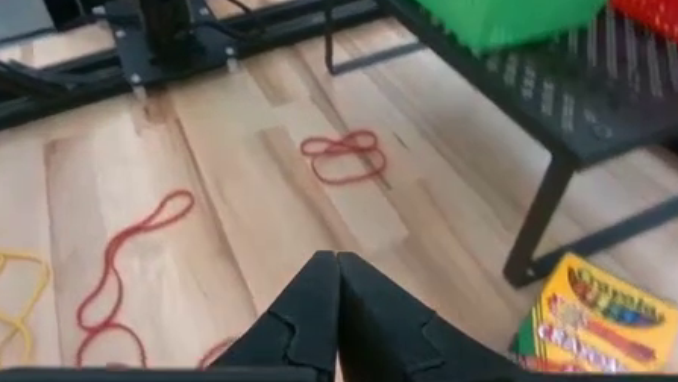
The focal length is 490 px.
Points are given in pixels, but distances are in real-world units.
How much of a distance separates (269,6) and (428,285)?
1.387ft

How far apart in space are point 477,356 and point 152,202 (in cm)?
40.0

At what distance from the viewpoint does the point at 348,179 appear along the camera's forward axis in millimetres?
437

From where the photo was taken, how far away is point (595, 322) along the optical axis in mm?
316

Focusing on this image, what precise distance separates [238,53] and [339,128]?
0.561 ft

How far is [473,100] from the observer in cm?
51.1

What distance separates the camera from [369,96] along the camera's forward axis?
0.52m

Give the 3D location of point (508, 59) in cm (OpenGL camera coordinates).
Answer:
(10.5, 8.2, -31.6)

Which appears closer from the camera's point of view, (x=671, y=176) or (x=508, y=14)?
(x=508, y=14)

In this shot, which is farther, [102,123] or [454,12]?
[102,123]

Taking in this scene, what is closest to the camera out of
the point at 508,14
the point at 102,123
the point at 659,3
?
the point at 508,14

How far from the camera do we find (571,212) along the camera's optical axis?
410 millimetres

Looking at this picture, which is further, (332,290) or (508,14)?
(508,14)

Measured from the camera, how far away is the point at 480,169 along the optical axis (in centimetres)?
44.4

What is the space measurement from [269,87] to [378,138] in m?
0.14

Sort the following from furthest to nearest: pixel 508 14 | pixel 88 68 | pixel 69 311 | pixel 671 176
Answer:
pixel 88 68
pixel 671 176
pixel 69 311
pixel 508 14

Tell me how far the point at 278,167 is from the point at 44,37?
0.41 m

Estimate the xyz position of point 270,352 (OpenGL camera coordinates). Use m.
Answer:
(-0.009, -0.020, -0.062)

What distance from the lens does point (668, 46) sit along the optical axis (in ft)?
1.06

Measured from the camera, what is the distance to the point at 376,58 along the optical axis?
22.25 inches

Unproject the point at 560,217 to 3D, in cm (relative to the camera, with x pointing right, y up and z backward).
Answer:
(17.5, -2.1, -40.8)

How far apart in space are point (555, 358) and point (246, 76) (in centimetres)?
40.8

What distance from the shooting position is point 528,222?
0.31 m
